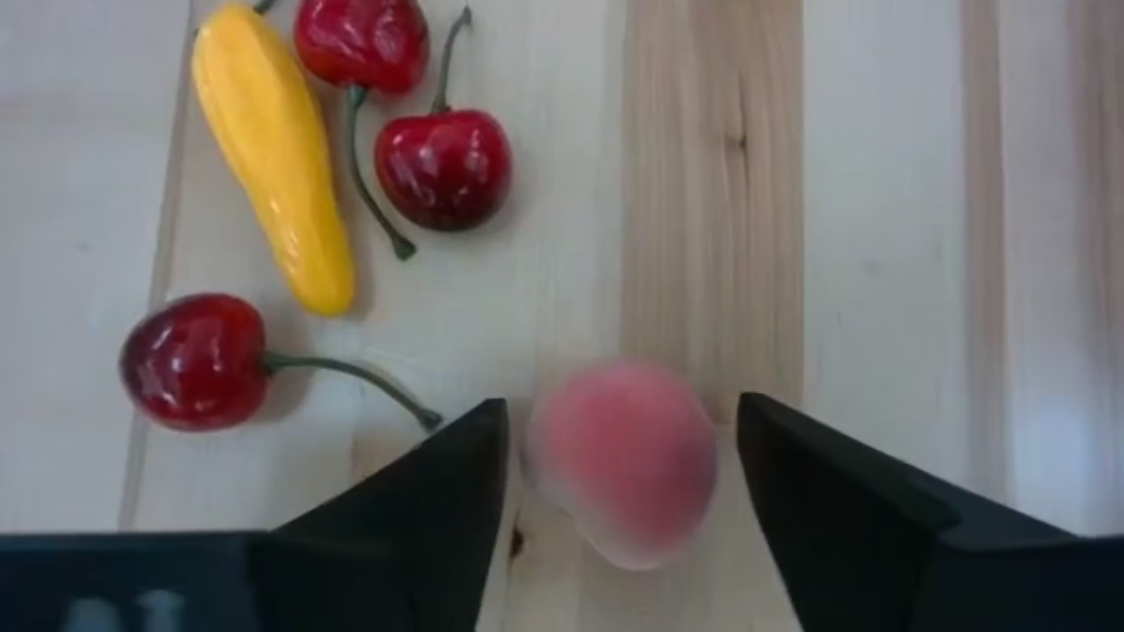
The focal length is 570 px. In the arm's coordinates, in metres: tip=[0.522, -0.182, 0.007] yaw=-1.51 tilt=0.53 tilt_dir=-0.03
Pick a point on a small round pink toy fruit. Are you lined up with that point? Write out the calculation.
Small round pink toy fruit: pixel (622, 453)
Spot straight below the gripper: (619, 421)
Error right in the picture: about -0.002 m
Error up in the picture: about -0.005 m
Picture right, in the arm's axes = (cos(yaw), sin(yaw)) = (cos(-1.51), sin(-1.51)) = (0.061, -0.998)
Picture up, in the arm's axes = (-sin(yaw), cos(yaw)) = (0.998, 0.061)
Move = error right * picture right + error up * picture up = -0.002 * (0.061, -0.998) + (-0.005) * (0.998, 0.061) = (-0.005, 0.002) m
Goal = tip + move = (0.522, -0.182) + (-0.005, 0.002) = (0.517, -0.180) m
Distance to move = sqrt((-0.005)^2 + 0.002^2) = 0.005 m
Lined up (within 0.02 m)? 0.005 < 0.02, so yes
